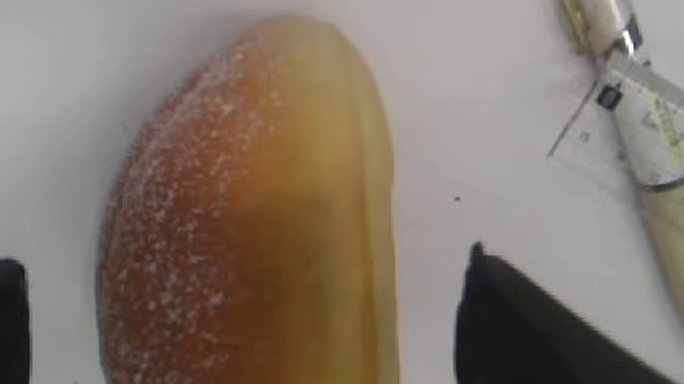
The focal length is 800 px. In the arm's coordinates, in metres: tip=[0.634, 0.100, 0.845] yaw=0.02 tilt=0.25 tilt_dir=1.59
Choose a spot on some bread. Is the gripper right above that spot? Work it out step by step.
Bread: at (248, 329)
Where the gripper would land: (242, 267)
Error right in the image: about 0.002 m
Error up in the image: about -0.011 m
Image right, in the arm's axes = (cos(yaw), sin(yaw)) = (cos(0.02), sin(0.02)) = (1.000, 0.020)
Image up, in the arm's axes = (-sin(yaw), cos(yaw)) = (-0.020, 1.000)
Move = error right * image right + error up * image up = 0.002 * (1.000, 0.020) + (-0.011) * (-0.020, 1.000) = (0.002, -0.011) m
New position = tip + move = (0.634, 0.100) + (0.002, -0.011) = (0.636, 0.089) m
Distance to move = sqrt(0.002^2 + (-0.011)^2) = 0.011 m
Lined up (within 0.02 m)? 0.011 < 0.02, so yes
